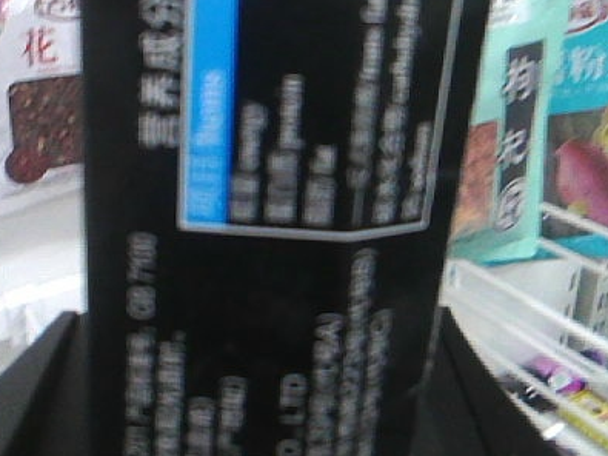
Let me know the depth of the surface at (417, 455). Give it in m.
The camera is separated from the surface at (417, 455) by 0.089 m.
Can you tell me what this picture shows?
A dark package with pale printed text and a blue strip fills the middle of the view, with white shelving and colorful packages with Chinese writing around it.
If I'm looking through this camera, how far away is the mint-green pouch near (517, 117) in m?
The mint-green pouch near (517, 117) lies at roughly 0.405 m from the camera.
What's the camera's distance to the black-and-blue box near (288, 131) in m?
The depth of the black-and-blue box near (288, 131) is 0.069 m.
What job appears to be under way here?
A packaged product seems to be being picked up or handled near store-style shelves.
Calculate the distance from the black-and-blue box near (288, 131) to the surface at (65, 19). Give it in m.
A straight line from the black-and-blue box near (288, 131) to the surface at (65, 19) would be 0.446 m long.
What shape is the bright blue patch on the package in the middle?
It is a narrow upright rectangle.
